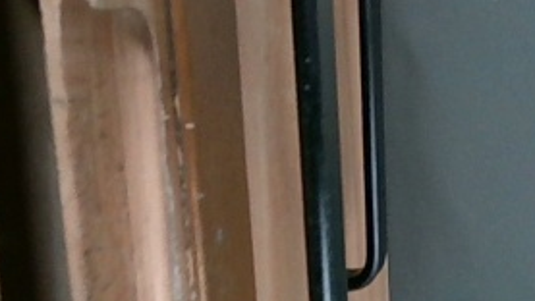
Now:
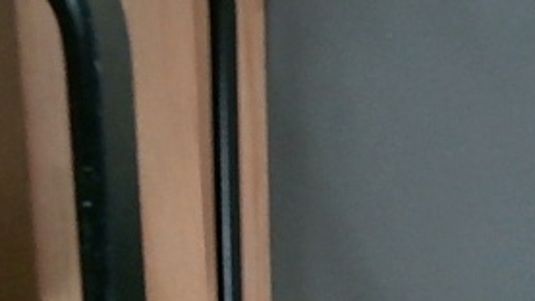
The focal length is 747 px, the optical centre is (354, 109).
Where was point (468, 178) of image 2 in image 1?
out of view
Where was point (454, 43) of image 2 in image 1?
out of view
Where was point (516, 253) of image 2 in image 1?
out of view
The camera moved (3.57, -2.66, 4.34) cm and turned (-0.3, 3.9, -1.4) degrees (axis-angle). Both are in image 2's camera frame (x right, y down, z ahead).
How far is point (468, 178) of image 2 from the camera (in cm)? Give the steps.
Match in image 1: out of view, so can't triangulate
Depth by eye ≈ 40.6 cm
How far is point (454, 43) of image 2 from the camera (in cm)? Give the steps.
Match in image 1: out of view, so can't triangulate
Depth by eye ≈ 39.5 cm
